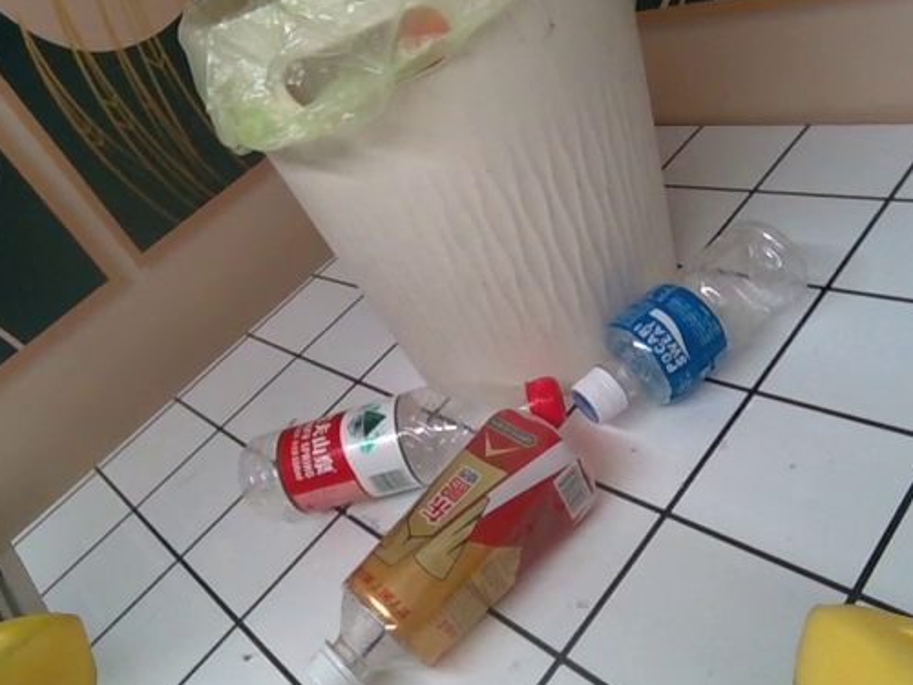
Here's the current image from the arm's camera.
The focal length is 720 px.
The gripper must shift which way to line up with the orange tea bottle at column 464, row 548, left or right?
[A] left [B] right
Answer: [B]
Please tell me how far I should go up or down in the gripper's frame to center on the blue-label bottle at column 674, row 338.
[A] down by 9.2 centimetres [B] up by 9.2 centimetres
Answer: [A]
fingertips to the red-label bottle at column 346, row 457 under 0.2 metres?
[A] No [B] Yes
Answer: [A]
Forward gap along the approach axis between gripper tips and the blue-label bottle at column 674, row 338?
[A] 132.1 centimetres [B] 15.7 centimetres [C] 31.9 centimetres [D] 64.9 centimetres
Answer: [C]
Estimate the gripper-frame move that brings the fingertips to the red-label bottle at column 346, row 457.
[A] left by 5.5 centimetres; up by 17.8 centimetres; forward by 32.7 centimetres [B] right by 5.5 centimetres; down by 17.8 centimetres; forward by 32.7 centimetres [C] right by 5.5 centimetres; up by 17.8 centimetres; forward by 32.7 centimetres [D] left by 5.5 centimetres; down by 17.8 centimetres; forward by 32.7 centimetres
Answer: [D]
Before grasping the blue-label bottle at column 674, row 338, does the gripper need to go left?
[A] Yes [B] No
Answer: [B]
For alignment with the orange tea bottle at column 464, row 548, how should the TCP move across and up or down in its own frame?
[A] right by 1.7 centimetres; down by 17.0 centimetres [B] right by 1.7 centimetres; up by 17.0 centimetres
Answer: [A]
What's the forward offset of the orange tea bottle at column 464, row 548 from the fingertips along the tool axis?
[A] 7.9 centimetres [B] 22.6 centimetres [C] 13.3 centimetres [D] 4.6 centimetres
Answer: [B]
